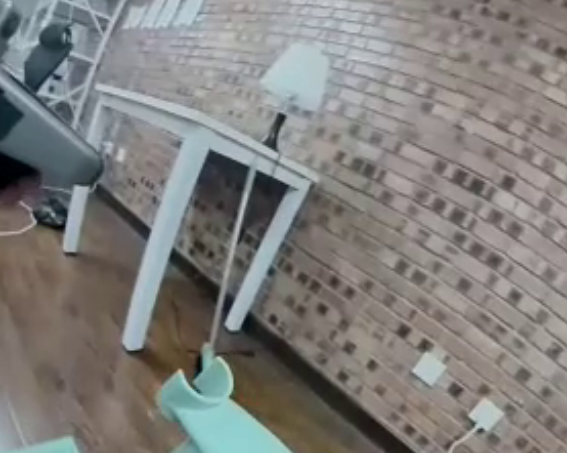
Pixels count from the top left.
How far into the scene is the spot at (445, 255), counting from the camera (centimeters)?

99

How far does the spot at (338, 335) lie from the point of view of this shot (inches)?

45

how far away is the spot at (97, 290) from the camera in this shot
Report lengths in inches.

47

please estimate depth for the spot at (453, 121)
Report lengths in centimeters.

105

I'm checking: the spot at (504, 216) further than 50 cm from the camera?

yes

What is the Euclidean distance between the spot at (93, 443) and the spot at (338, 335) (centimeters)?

92

